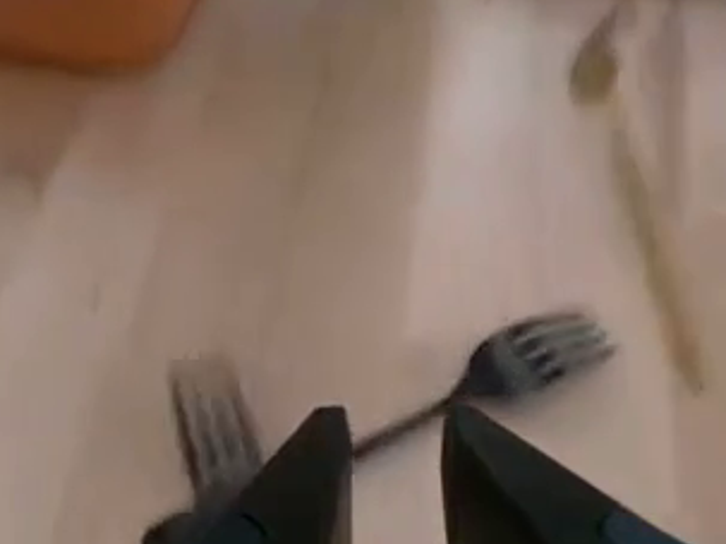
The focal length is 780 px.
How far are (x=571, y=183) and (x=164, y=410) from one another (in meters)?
0.188

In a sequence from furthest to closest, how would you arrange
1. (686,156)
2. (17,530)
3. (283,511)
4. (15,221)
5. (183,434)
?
(686,156) > (15,221) > (183,434) > (17,530) > (283,511)

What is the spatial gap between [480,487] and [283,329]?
0.632 feet

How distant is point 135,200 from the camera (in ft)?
0.989

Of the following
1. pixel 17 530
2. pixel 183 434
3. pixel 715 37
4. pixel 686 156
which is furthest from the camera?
pixel 715 37

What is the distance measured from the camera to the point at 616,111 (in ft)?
1.171

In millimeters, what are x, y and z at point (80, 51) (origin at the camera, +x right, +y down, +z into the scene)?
(-122, -95, 335)

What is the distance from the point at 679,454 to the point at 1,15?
313 mm

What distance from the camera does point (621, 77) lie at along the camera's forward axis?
371 millimetres

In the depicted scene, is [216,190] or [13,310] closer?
[13,310]

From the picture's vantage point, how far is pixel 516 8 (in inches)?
15.61

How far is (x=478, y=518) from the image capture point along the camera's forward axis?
0.085m

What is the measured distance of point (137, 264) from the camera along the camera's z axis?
28.3 cm

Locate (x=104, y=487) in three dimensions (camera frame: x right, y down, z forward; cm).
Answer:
(-8.0, 6.7, 23.1)

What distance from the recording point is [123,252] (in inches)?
11.25

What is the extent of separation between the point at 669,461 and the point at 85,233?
0.728 feet

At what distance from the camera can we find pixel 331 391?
259mm

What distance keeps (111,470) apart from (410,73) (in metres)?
0.221

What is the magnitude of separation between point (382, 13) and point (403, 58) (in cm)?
3.5

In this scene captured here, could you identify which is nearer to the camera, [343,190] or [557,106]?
[343,190]

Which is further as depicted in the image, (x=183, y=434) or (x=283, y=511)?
(x=183, y=434)

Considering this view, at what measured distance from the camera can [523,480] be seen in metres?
0.081

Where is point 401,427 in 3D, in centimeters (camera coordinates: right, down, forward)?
(1.2, 5.1, 25.2)
